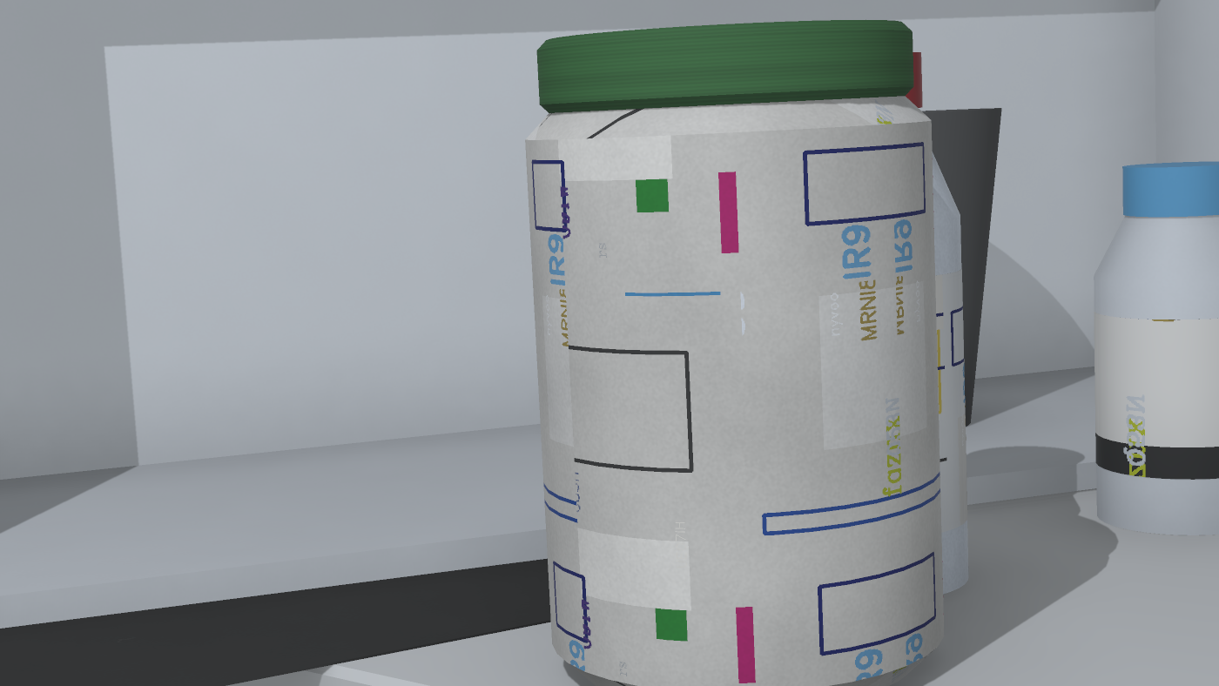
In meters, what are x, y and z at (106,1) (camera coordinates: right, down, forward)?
(-0.162, -0.110, 0.581)

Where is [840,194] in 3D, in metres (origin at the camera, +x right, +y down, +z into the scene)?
(0.043, -0.028, 0.337)

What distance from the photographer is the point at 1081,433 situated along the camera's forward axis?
22.64 inches

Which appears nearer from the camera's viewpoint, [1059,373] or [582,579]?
[582,579]

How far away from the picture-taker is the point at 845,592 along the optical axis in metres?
0.35

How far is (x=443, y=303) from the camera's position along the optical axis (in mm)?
627

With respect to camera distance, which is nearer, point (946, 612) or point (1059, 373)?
point (946, 612)

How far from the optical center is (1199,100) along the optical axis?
2.240ft

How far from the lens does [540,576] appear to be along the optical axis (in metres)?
0.46

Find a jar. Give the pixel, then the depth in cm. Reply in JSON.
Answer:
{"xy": [737, 354], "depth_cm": 33.7}

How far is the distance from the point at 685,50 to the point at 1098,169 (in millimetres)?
410

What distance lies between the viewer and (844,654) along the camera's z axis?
34.8 centimetres

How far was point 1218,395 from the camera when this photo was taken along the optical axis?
0.47 meters

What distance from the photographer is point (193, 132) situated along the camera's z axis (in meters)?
0.59

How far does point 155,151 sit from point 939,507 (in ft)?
1.06

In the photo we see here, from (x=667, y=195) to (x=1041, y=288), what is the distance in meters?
0.40

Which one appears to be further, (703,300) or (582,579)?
(582,579)
